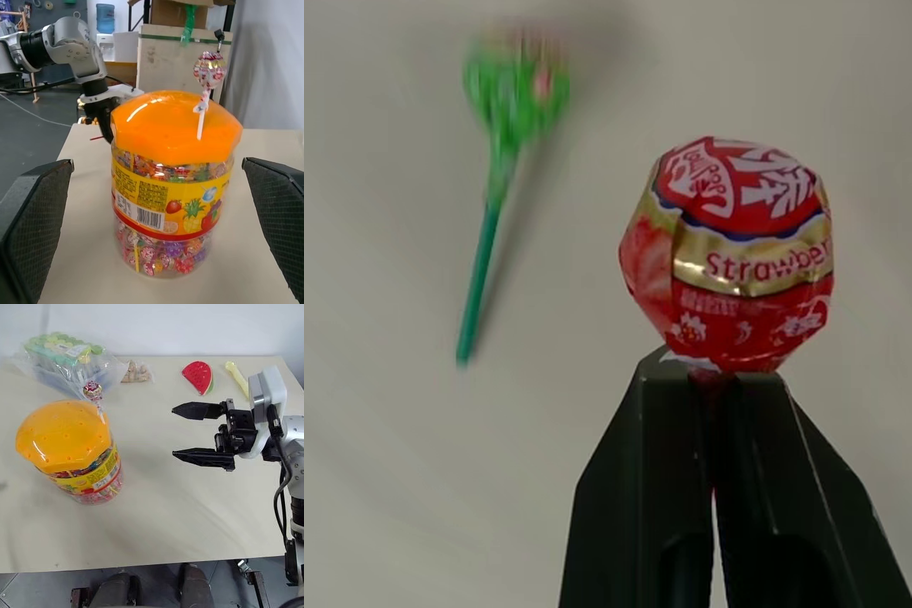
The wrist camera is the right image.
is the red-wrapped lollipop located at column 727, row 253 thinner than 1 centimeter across no
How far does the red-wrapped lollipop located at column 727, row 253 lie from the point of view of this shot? 70 millimeters
